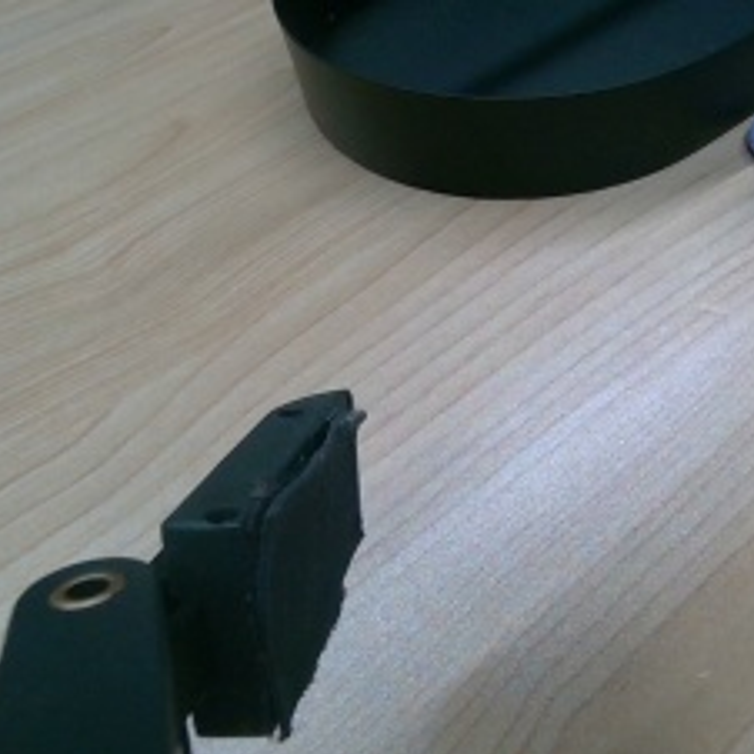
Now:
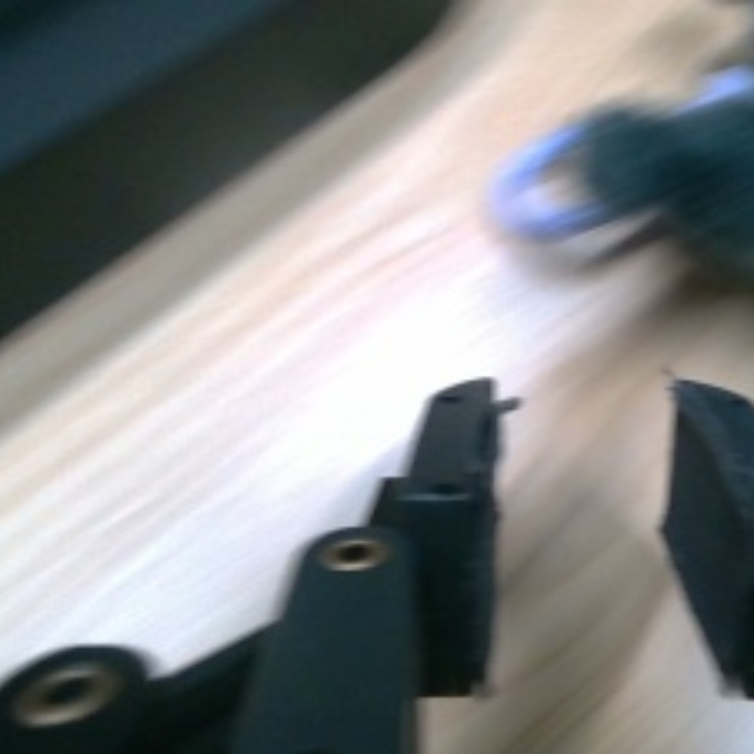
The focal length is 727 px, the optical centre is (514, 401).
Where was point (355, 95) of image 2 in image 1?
out of view
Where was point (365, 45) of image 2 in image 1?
out of view
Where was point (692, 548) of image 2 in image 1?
on the gripper
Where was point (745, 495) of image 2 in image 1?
on the gripper
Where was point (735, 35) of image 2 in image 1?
out of view
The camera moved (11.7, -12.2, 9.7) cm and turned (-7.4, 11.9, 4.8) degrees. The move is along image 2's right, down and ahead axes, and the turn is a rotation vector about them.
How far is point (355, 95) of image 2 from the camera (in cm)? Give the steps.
Same point in image 1: out of view, so can't triangulate
Depth by eye ≈ 15.3 cm
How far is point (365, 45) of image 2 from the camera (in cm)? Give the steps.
Same point in image 1: out of view, so can't triangulate
Depth by eye ≈ 14.6 cm
